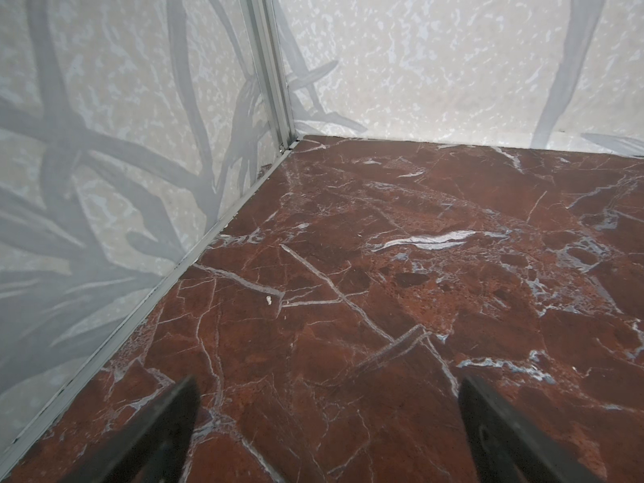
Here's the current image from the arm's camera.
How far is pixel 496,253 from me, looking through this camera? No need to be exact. It's roughly 23 cm from the lens.
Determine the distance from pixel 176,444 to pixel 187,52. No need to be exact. It's about 37 cm.
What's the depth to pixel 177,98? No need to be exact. Roughly 32 cm from the viewpoint.
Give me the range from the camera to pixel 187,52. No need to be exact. Maybe 32 cm.
